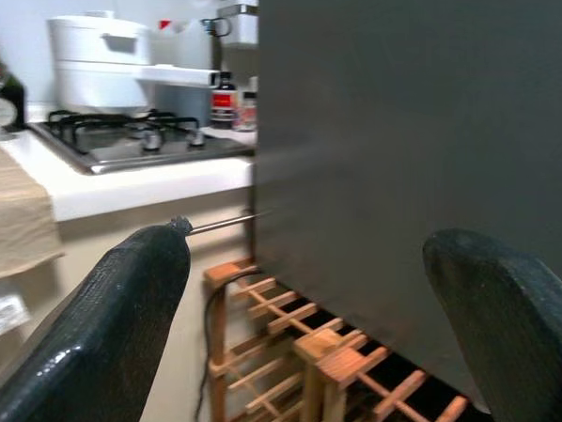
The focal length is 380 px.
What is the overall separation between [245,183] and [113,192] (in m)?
0.196

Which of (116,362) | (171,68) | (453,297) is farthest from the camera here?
(171,68)

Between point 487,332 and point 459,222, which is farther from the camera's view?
point 459,222

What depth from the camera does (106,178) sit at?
0.479 meters

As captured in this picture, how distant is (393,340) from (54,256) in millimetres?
393

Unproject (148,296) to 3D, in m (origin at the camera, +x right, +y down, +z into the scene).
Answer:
(-0.026, 0.016, 0.074)

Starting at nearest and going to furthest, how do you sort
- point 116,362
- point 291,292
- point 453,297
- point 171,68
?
point 116,362 < point 453,297 < point 291,292 < point 171,68

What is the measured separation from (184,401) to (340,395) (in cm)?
36.2

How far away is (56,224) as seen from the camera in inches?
16.45

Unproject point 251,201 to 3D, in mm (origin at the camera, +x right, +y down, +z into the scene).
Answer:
(-47, -15, 616)

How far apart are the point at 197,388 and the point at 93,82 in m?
0.597

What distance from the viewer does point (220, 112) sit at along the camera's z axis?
0.913 m

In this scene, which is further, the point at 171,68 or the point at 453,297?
the point at 171,68

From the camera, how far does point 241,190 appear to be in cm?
59.4

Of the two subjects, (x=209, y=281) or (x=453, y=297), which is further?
(x=209, y=281)

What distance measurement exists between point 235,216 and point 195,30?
508mm

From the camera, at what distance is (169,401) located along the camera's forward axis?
642 millimetres

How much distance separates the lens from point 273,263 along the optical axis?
0.590 m

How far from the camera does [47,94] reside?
0.860 meters

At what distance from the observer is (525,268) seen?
0.070 m

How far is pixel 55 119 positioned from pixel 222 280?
47.7cm

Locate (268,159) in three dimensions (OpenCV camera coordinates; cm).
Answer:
(-1.8, -7.4, 54.9)

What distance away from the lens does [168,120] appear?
2.628 ft
